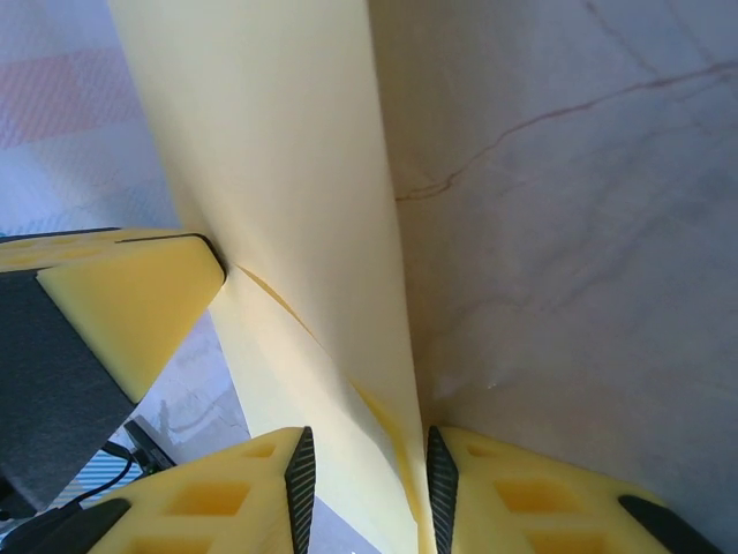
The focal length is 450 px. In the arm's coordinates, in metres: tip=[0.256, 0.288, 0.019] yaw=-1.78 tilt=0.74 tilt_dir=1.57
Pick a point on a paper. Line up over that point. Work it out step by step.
Paper: pixel (290, 173)
Where the gripper would land: (399, 421)
Gap right in the picture ≈ -0.029 m
Gap up in the picture ≈ 0.050 m
Picture right, in the arm's axes = (cos(yaw), sin(yaw)) = (cos(-1.78), sin(-1.78)) = (-0.208, -0.978)
Picture up, in the arm's axes = (-sin(yaw), cos(yaw)) = (0.978, -0.208)
Move = gap right × picture right + gap up × picture up = -0.029 × (-0.208, -0.978) + 0.050 × (0.978, -0.208) = (0.055, 0.018) m
Goal = tip + move = (0.256, 0.288) + (0.055, 0.018) = (0.311, 0.306) m
Distance to move = √(0.055² + 0.018²) = 0.058 m
Lined up before the move (within 0.02 m)? 0.058 ≥ 0.02, so no
